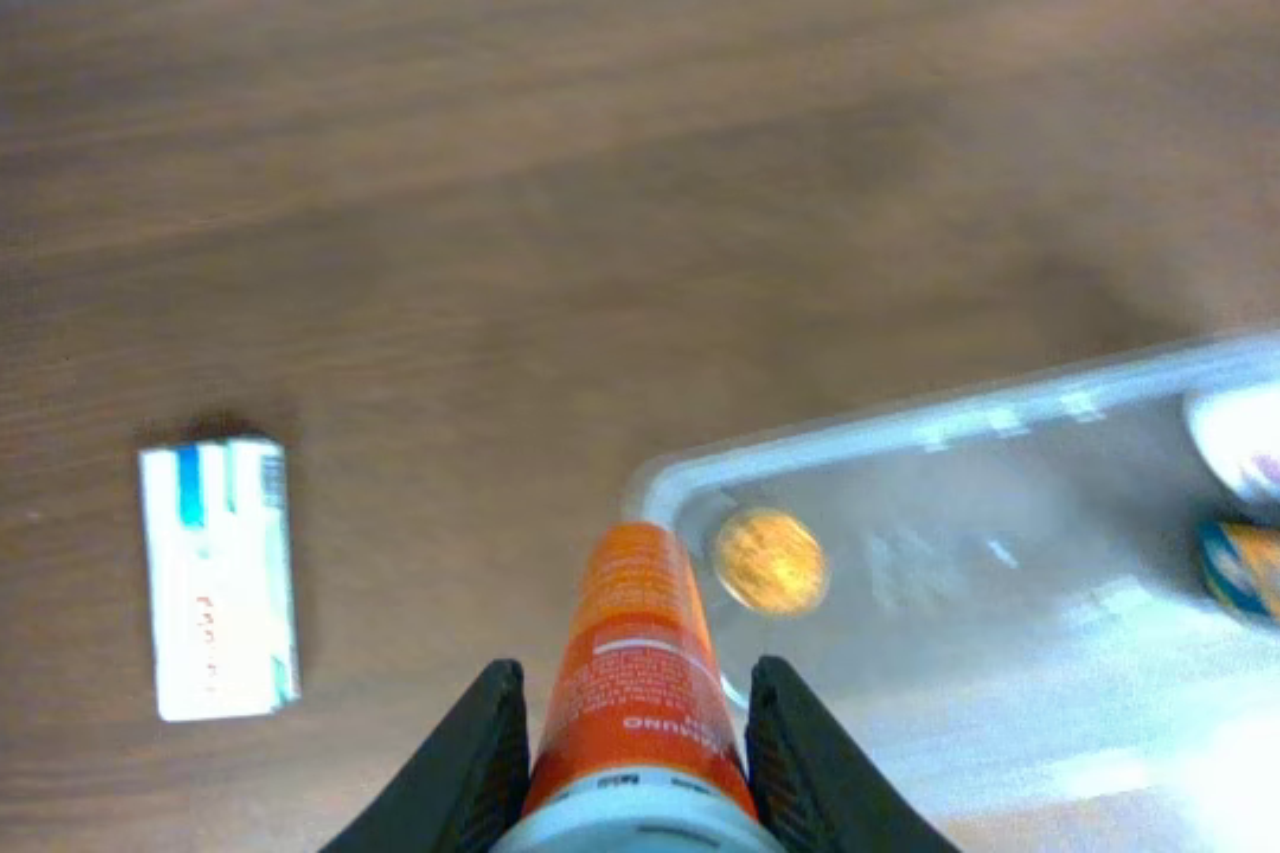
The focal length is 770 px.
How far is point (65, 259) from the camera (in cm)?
38.7
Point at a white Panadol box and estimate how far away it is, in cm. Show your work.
Pixel: (209, 482)
Edge pixels: (210, 442), (231, 716)
Size in pixels = sqrt((231 - 210)^2 + (716 - 442)^2) = 275 px
Actual size ≈ 12.3 cm
Distance from the camera = focal length * actual size / size in pixels = 770 * 12.3 / 275 = 34.4 cm
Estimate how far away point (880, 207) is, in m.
0.376
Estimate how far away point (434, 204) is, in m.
0.383
